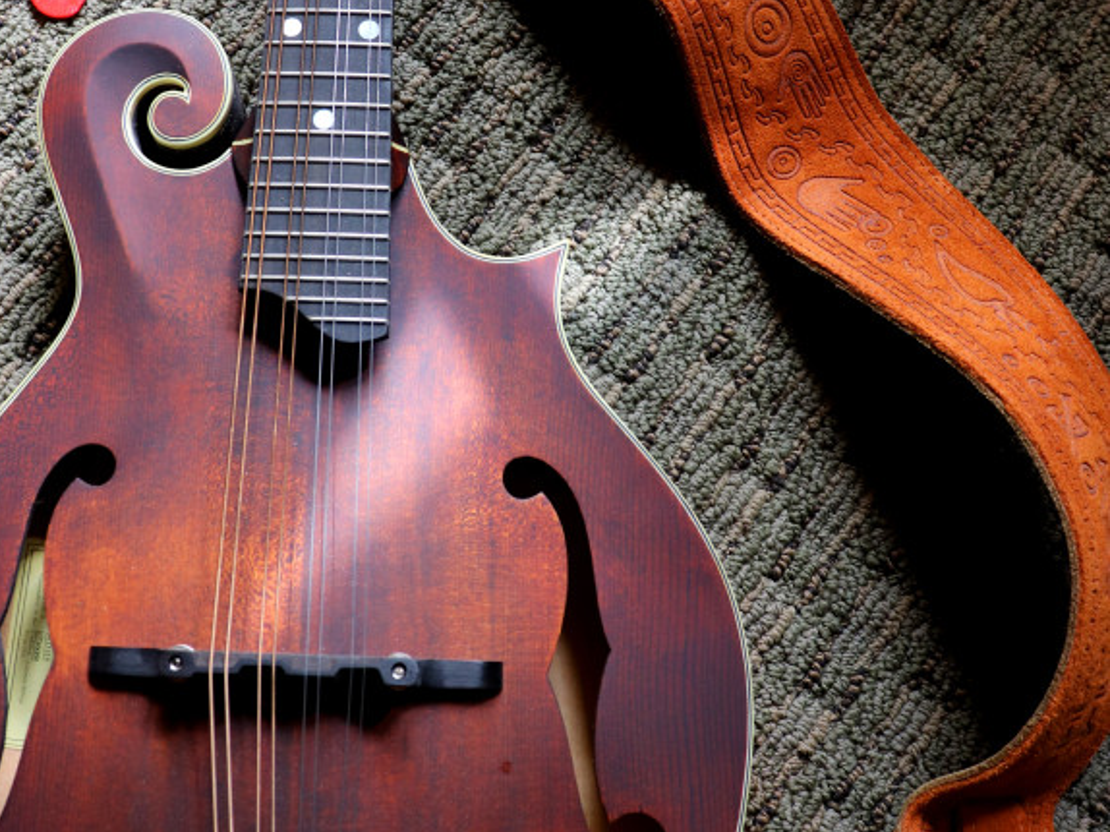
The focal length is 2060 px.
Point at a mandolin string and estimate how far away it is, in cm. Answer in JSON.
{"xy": [378, 140], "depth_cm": 60.6}
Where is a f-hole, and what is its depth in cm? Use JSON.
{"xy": [583, 680], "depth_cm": 58.6}
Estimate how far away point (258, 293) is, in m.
0.59
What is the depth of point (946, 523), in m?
0.66
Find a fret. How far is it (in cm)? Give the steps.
Position in the image: (321, 237)
Edges: (248, 242), (383, 237)
Span in the image = √((383 - 248)² + (242 - 237)²) = 135 px
Actual span ≈ 4.0 cm
Depth = focal length × actual span / span in the image = 2060 × 4.0 / 135 = 61.0 cm
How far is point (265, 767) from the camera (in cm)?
55.9
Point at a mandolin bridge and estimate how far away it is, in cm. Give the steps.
Position in the image: (292, 676)
Edges: (87, 668), (499, 683)
Span in the image = √((499 - 87)² + (683 - 668)²) = 412 px
Actual span ≈ 11.3 cm
Depth = focal length × actual span / span in the image = 2060 × 11.3 / 412 = 56.5 cm
